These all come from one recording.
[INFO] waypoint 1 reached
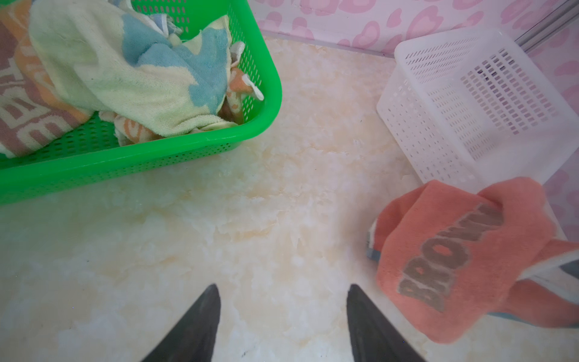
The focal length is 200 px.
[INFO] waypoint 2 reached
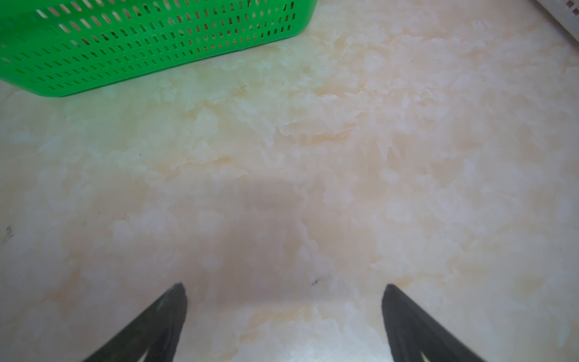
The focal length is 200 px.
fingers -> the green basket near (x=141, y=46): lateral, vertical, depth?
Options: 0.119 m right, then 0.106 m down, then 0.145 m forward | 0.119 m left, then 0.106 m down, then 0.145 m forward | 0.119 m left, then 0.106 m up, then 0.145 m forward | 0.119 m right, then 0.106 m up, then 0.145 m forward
0.119 m left, then 0.106 m up, then 0.145 m forward
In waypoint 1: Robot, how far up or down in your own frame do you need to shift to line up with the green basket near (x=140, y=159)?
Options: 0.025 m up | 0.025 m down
0.025 m up
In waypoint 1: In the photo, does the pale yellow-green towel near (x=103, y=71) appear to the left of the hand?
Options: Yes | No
Yes
